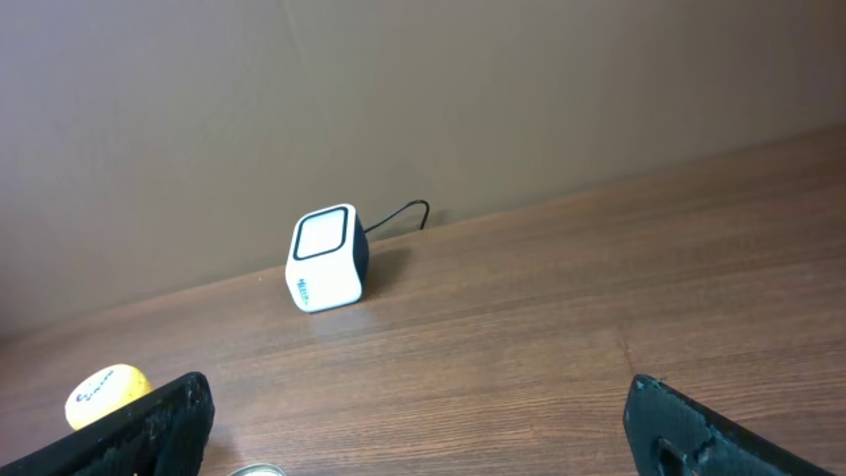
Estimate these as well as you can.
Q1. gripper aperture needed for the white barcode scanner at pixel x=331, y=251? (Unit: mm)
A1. about 104 mm

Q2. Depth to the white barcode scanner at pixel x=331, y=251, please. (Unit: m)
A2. about 0.51 m

